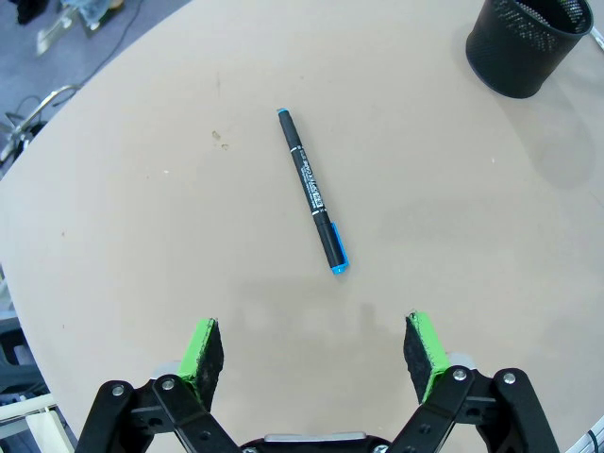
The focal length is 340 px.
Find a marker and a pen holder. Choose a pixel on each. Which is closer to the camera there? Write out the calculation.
Marker: pixel (326, 226), depth ≈ 24.0 cm
Pen holder: pixel (519, 40), depth ≈ 17.4 cm
Compare the depths: 17.4 < 24.0
Answer: pen holder
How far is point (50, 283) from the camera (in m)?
0.286
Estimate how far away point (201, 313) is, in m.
0.258
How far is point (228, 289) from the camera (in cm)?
25.7
